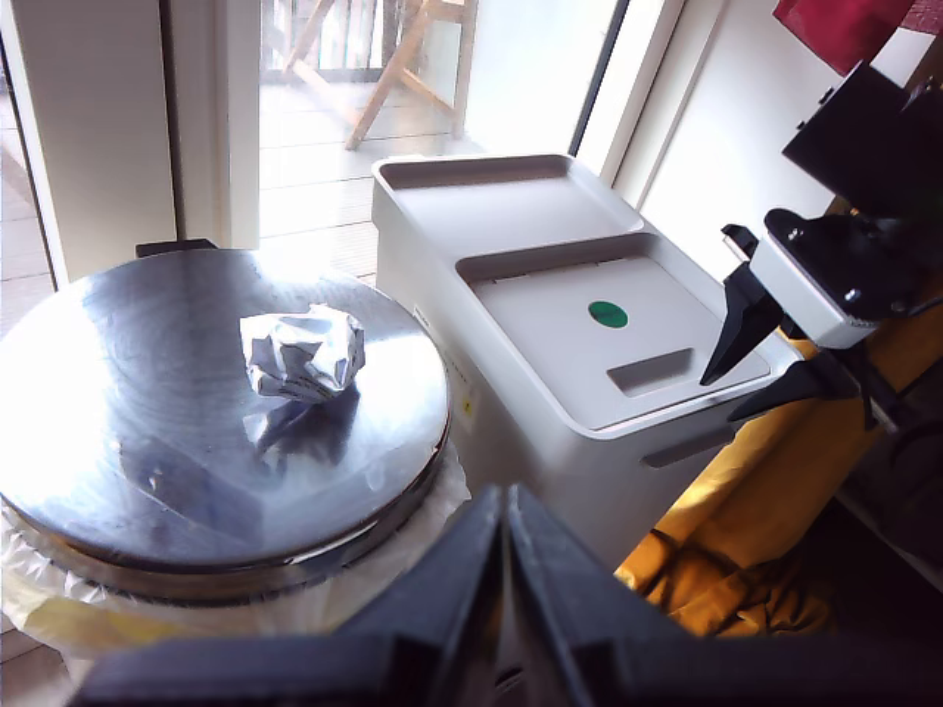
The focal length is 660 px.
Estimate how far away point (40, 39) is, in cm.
48.7
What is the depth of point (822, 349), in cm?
42.8
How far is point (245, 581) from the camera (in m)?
0.35
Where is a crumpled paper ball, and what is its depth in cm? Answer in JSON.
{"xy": [302, 352], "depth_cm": 40.7}
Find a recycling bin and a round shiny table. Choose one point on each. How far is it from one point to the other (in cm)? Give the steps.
Recycling bin: pixel (516, 427), depth ≈ 50.3 cm
Round shiny table: pixel (134, 444), depth ≈ 37.9 cm
Gap in the image plane ≈ 22.1 cm
Depth gap = 50.3 − 37.9 = 12.4 cm
Distance = √(gap in the image plane² + depth gap²) = √(22.1² + 12.4²) = 25.3 cm
